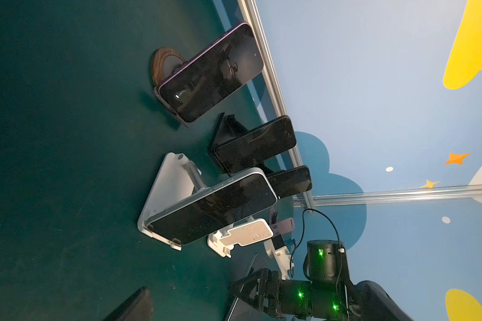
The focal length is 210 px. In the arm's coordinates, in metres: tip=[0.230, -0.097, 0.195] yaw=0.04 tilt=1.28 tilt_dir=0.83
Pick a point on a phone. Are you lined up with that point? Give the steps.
Phone: pixel (228, 63)
Where the gripper would land if lowered vertically: (45, 263)
Offset right in the image: about 0.095 m
Offset up in the image: about 0.220 m
Image right, in the arm's axes = (cos(yaw), sin(yaw)) = (cos(0.04), sin(0.04)) = (0.999, 0.040)
Image up, in the arm's axes = (-sin(yaw), cos(yaw)) = (-0.040, 0.999)
Move = offset right * image right + offset up * image up = 0.095 * (0.999, 0.040) + 0.220 * (-0.040, 0.999) = (0.086, 0.224) m
Goal = tip + move = (0.230, -0.097) + (0.086, 0.224) = (0.316, 0.127) m
Distance to move = sqrt(0.086^2 + 0.224^2) = 0.240 m
Lined up (within 0.02 m)? 0.240 >= 0.02, so no
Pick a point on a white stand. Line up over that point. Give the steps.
White stand: pixel (177, 181)
Where the gripper would land if lowered vertically: (45, 263)
Offset right in the image: about 0.120 m
Offset up in the image: about 0.085 m
Image right, in the arm's axes = (cos(yaw), sin(yaw)) = (cos(0.04), sin(0.04)) = (0.999, 0.040)
Image up, in the arm's axes = (-sin(yaw), cos(yaw)) = (-0.040, 0.999)
Move = offset right * image right + offset up * image up = 0.120 * (0.999, 0.040) + 0.085 * (-0.040, 0.999) = (0.116, 0.090) m
Goal = tip + move = (0.230, -0.097) + (0.116, 0.090) = (0.346, -0.007) m
Distance to move = sqrt(0.116^2 + 0.090^2) = 0.147 m
Lined up before moving (within 0.02 m)? 0.147 >= 0.02, so no
